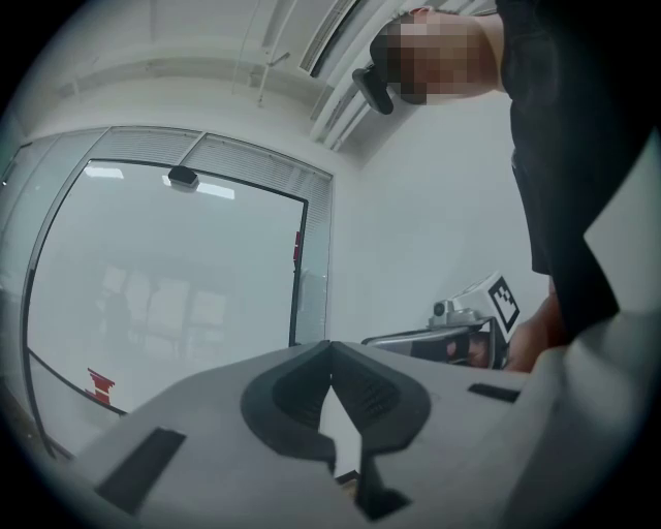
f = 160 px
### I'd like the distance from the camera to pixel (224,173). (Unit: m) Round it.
That's 0.81 metres.

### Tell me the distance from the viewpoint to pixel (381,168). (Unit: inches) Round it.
About 41 inches.

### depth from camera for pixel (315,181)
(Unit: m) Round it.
1.13 metres from the camera.

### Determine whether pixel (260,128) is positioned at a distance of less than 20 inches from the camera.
no

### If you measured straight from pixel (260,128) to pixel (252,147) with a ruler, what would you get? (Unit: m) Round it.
Roughly 0.26 metres in a straight line.

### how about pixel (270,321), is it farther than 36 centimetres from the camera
yes

